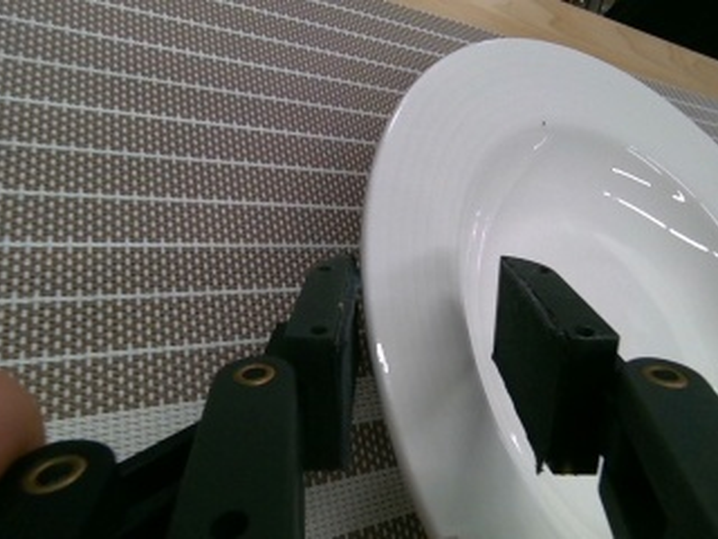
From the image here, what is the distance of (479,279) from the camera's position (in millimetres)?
142

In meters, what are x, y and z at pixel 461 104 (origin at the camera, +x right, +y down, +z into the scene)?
(0.027, -0.044, 0.129)

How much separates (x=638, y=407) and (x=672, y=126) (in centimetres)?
16.9

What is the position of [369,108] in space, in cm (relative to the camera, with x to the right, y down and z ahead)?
(0.4, -5.6, 17.0)

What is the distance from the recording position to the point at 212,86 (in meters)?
0.146

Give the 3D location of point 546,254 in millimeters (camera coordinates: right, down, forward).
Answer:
(65, -5, 165)

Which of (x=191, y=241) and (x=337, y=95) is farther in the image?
(x=337, y=95)

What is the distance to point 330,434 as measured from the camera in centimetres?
7.5

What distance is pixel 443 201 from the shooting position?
0.109 meters

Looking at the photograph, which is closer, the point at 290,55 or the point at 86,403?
the point at 86,403

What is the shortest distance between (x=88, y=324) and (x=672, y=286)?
7.63 inches

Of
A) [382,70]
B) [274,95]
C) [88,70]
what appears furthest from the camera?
[382,70]

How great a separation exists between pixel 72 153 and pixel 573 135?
152 millimetres

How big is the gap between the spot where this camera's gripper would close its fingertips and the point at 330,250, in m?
0.038

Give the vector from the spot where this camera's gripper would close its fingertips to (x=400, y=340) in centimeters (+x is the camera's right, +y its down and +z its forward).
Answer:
(-0.8, 0.5, -2.6)

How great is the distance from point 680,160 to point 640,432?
165 mm

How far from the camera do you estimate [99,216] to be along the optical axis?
11.7 cm

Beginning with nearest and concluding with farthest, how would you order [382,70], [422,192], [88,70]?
[422,192] < [88,70] < [382,70]

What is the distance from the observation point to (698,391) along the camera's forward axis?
0.061m

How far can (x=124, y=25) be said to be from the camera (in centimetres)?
14.2

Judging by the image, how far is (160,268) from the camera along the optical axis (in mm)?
118

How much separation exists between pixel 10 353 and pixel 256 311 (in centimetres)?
5.0

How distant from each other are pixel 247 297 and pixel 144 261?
2.5 centimetres

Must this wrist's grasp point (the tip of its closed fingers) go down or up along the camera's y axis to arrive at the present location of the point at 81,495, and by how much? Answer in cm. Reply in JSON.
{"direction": "down", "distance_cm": 1.7}

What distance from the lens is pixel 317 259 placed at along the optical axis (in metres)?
0.137

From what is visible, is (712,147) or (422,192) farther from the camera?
(712,147)

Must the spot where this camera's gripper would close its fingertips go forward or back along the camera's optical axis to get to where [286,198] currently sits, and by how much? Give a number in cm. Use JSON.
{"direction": "forward", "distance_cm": 2.8}
